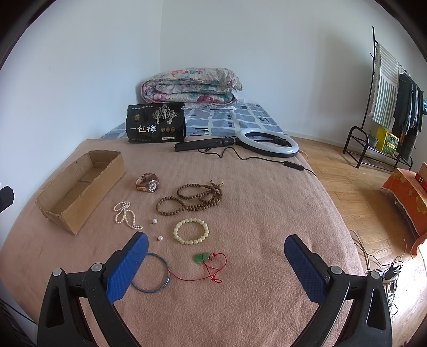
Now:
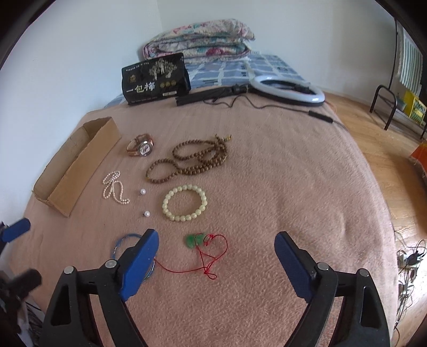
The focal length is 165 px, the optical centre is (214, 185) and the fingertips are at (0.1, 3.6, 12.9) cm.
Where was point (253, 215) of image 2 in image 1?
[242, 240]
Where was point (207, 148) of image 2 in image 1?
[205, 191]
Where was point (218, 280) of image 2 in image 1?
[222, 284]
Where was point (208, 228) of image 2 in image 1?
[211, 249]
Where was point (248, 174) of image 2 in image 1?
[237, 212]
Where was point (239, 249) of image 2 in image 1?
[235, 263]
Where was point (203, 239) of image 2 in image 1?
[208, 257]
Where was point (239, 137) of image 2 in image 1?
[229, 184]
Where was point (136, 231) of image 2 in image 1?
[151, 251]
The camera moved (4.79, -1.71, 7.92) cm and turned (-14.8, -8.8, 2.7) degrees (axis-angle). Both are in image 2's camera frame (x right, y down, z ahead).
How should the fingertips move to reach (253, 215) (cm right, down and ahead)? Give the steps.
Match in image 1: (242, 240)
Lens distortion: too large to triangulate
Depth by eye ~ 20.6 cm
Right of the camera = (x - centre x) * depth / focal length = (253 - 214) * 20.6 / 165 = 4.9 cm
Down from the camera = (y - centre y) * depth / focal length = (215 - 185) * 20.6 / 165 = 3.7 cm
From the fingertips = (right, down, depth) - fingertips = (4.9, 3.7, 20.6) - (0.1, 3.6, 12.9) = (4.8, 0.1, 7.7) cm
Would closing now pinch that exact spot? no
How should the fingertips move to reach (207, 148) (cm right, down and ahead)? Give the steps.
Match in image 1: (205, 191)
Lens distortion: small
Corrected for the turn = (205, 191) rotated by (14.8, 8.8, -2.7) degrees = (230, 147)
Parallax in x = 230 - 207 = 23 px
Pixels from centre = 230 - 214 = 16 px
Depth = (focal length * move right - pixels from centre * move ahead) / parallax = (165 * 4.79 - 16 * 7.92) / 23 = (790.35 - 126.72) / 23 = 663.63 / 23 = 28.9 cm
Right of the camera ~ -1.3 cm
Down from the camera ~ -6.6 cm
From the fingertips = (right, down, depth) - fingertips = (-1.3, -6.6, 28.9) - (0.1, 3.6, 12.9) = (-1.4, -10.2, 16.0) cm
Would closing now pinch that exact spot? no
